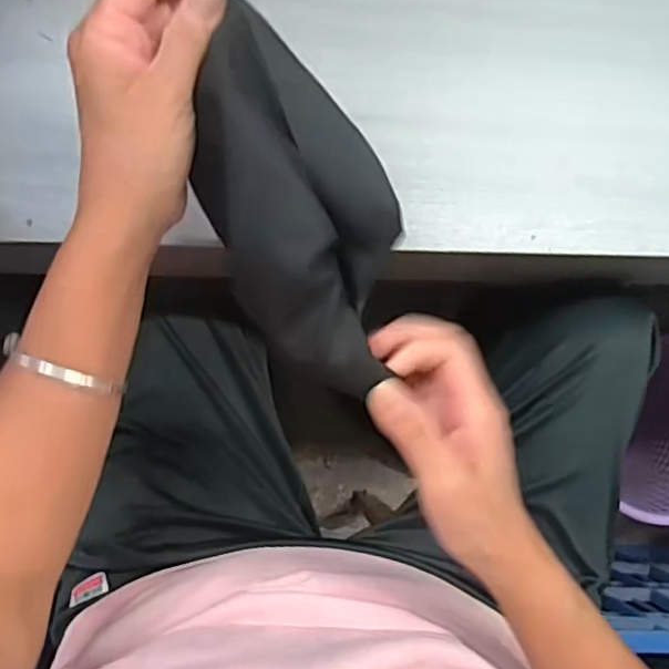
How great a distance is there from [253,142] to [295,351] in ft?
0.336

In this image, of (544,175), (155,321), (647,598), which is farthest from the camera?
(647,598)

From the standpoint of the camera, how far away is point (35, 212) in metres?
0.431

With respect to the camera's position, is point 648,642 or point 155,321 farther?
point 648,642

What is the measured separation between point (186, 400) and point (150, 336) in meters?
0.060

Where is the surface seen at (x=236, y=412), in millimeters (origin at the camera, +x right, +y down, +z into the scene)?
(-83, 66, 554)

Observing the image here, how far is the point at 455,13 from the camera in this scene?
0.478 meters

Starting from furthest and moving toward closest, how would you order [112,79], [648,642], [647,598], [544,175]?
[647,598] > [648,642] > [544,175] > [112,79]

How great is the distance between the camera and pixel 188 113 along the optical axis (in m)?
0.319

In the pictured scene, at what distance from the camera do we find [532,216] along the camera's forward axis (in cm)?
46.6

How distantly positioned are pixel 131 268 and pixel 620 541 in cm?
119.1

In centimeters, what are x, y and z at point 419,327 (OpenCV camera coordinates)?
(4.7, -0.4, 36.0)

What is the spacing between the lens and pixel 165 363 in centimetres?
53.2

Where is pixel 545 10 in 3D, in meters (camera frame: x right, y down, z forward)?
(0.153, -0.235, 0.476)

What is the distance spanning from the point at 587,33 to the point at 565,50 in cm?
2.2

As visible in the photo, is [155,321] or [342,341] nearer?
[342,341]

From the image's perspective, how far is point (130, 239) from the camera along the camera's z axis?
32.7cm

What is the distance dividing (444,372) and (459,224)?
0.522 feet

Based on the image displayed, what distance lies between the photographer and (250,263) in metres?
0.318

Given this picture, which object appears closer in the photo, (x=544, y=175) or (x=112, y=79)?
(x=112, y=79)

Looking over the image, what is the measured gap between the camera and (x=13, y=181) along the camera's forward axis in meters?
0.429

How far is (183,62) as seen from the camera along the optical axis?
31.7cm

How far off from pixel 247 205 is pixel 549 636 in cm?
27.9
